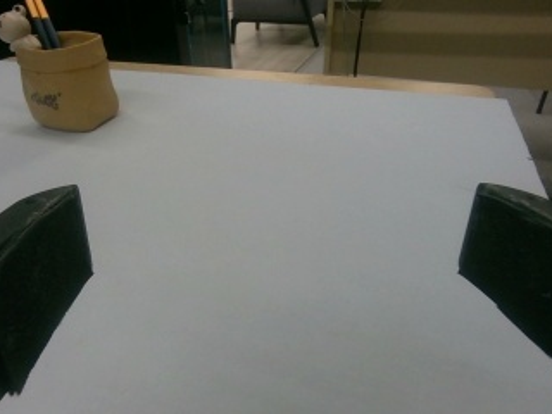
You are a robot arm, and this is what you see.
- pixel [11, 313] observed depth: 5.8 centimeters
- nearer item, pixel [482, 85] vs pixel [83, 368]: Pixel [83, 368]
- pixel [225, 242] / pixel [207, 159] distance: 10.3 centimeters
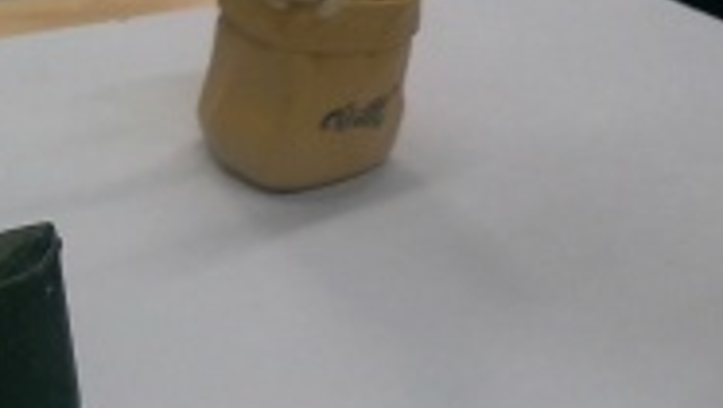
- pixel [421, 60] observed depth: 47.5 centimeters
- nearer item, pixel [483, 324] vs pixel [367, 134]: Pixel [483, 324]
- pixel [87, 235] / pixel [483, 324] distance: 14.1 centimeters
